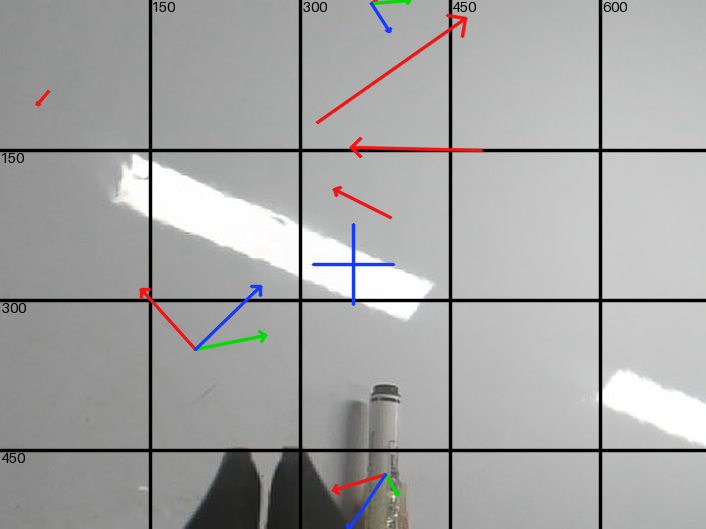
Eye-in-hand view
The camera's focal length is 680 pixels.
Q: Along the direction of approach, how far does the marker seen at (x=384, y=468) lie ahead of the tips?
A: 181 millimeters
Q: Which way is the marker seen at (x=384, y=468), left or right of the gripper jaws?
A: right
